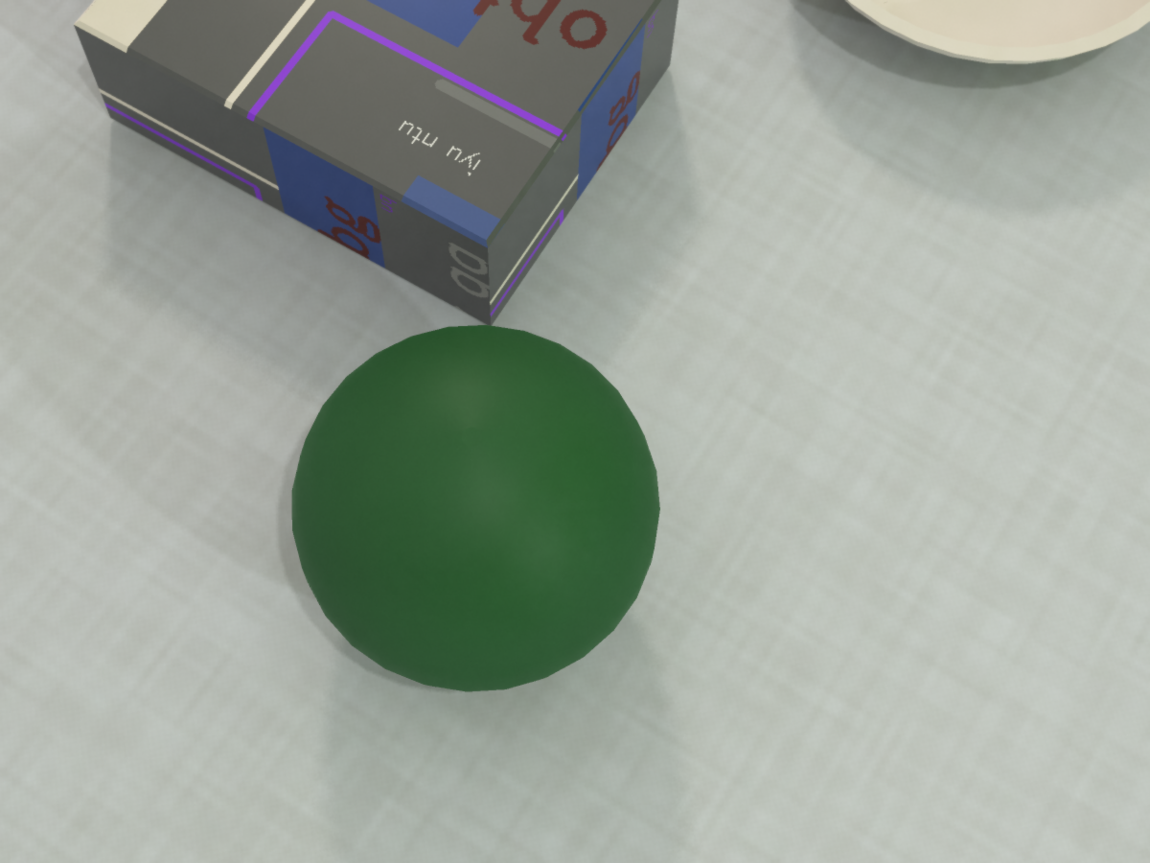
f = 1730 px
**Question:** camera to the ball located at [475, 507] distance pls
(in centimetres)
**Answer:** 24.1 cm

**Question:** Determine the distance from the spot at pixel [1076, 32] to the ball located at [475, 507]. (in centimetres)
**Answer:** 16.5 cm

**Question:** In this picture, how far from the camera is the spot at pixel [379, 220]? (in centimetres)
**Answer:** 29.9 cm

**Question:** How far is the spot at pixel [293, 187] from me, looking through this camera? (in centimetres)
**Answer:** 30.8 cm

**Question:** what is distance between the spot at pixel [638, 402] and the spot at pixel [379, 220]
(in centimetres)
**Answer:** 5.6 cm

